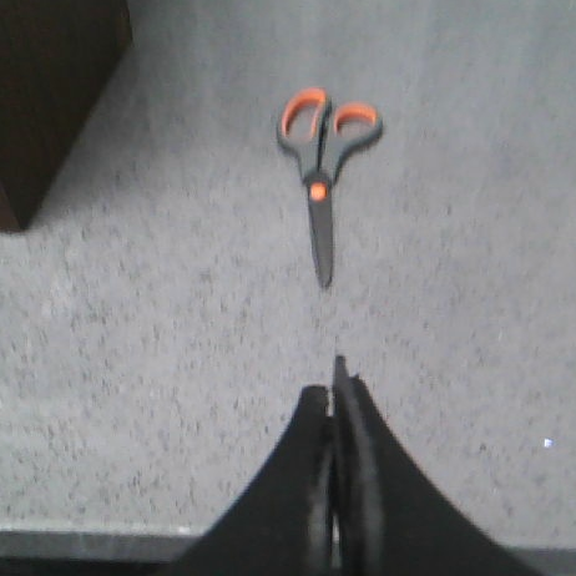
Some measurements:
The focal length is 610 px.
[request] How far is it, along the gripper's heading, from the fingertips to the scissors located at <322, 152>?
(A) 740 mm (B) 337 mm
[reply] B
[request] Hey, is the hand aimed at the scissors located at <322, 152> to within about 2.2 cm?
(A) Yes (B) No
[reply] A
